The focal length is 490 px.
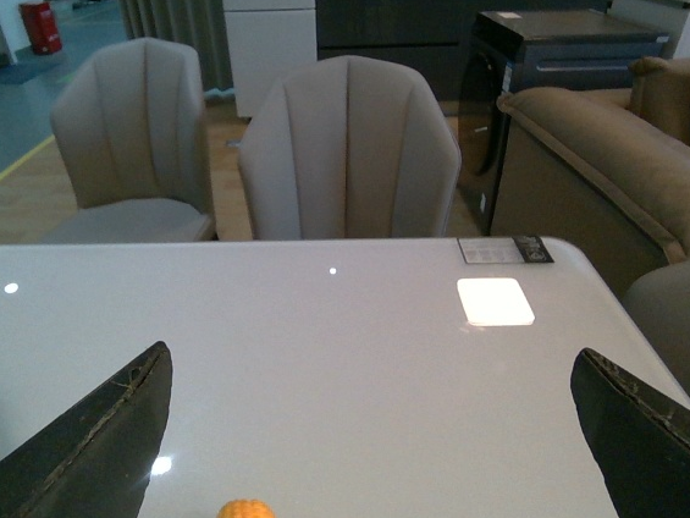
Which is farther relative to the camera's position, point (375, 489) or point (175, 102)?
point (175, 102)

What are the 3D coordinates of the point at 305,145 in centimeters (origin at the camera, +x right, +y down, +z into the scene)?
(-8.3, -23.8, 101.9)

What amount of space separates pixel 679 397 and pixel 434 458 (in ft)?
0.980

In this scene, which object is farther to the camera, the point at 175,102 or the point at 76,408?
the point at 175,102

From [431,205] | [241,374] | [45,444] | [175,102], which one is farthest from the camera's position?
[175,102]

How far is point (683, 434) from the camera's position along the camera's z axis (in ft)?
0.247

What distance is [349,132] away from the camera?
3.374 ft

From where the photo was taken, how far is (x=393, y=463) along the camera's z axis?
1.578 ft

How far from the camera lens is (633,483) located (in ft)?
0.276

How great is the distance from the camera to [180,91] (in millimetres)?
1212

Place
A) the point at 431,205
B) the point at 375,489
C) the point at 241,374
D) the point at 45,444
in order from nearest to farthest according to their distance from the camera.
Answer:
the point at 45,444 → the point at 375,489 → the point at 241,374 → the point at 431,205

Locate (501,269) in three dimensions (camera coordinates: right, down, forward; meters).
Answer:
(0.247, 0.016, 0.777)

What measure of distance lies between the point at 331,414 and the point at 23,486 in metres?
0.489

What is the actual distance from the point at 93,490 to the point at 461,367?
560 millimetres

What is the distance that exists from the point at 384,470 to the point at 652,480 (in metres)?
0.429

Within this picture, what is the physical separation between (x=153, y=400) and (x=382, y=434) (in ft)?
1.495

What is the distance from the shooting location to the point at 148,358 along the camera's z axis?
0.297ft

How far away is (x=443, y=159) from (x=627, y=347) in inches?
18.52

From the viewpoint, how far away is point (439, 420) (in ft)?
1.727

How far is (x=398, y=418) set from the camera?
0.529 metres

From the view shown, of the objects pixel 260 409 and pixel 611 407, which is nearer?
pixel 611 407

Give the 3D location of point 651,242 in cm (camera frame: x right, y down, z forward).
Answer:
(67.7, -3.7, 108.6)

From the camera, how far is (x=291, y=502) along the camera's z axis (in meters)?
0.439
